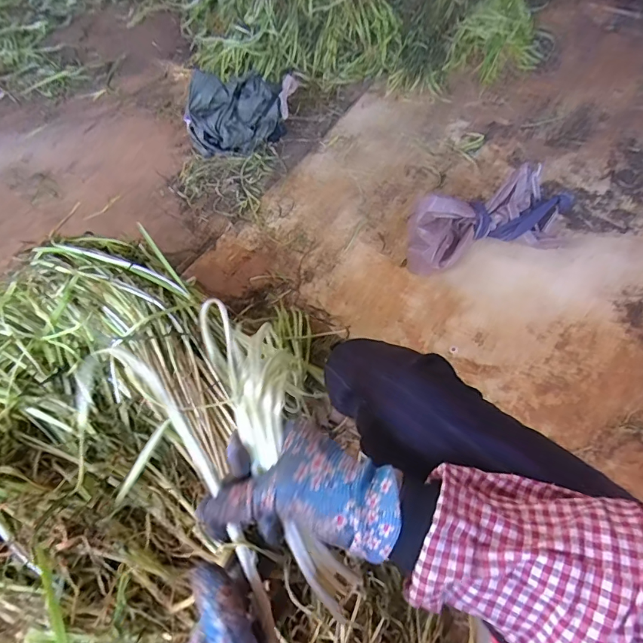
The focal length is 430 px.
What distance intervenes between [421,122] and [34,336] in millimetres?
1002

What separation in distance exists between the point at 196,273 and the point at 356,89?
2.313ft

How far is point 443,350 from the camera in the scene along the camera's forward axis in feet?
2.664

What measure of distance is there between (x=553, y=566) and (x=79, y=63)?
169.7cm

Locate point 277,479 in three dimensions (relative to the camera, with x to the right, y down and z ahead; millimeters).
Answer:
(-29, 106, 290)

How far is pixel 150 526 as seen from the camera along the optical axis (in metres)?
0.475

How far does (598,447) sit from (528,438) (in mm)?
419

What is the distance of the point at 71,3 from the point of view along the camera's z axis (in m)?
1.563

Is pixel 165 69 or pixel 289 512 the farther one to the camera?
pixel 165 69

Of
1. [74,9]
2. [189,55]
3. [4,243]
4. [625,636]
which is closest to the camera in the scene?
[625,636]

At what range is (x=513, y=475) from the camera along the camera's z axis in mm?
319

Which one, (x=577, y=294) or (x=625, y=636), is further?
(x=577, y=294)

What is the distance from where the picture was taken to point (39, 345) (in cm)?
60.4

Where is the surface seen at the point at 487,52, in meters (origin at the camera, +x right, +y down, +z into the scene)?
(0.482, -0.777, 1.251)

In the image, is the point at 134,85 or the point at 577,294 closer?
the point at 577,294

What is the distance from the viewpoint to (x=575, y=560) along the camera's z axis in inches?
10.50

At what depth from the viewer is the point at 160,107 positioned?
120.6cm

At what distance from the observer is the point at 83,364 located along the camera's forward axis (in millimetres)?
570

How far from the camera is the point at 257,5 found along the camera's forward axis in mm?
1188

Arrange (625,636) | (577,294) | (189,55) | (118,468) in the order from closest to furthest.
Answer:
1. (625,636)
2. (118,468)
3. (577,294)
4. (189,55)

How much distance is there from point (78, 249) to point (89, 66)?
1.009m

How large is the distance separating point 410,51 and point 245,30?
1.538 feet

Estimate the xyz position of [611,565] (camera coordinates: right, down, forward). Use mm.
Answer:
(177, 149, 265)
